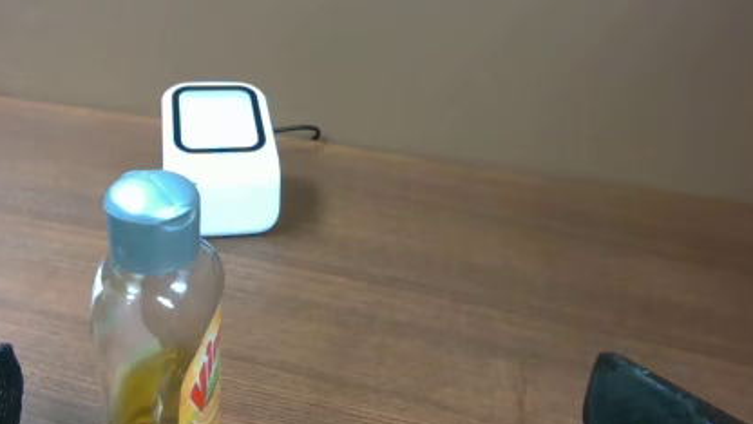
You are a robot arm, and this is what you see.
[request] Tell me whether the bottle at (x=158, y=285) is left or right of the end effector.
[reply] From what I can see, left.
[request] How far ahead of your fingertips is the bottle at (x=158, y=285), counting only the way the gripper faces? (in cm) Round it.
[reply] 9 cm along the approach axis.
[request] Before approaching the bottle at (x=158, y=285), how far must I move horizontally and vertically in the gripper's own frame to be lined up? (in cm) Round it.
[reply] Move 5 cm to the left and 5 cm down.
